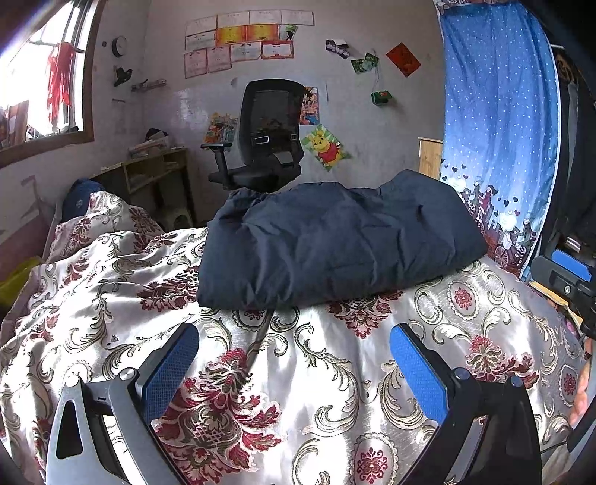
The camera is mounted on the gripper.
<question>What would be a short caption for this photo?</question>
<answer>Dark folded padded item on a patterned bedspread</answer>
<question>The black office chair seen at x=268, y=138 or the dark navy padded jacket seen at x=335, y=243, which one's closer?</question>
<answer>the dark navy padded jacket</answer>
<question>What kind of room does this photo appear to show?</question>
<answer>A bedroom</answer>
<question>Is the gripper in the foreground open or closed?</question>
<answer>Open</answer>
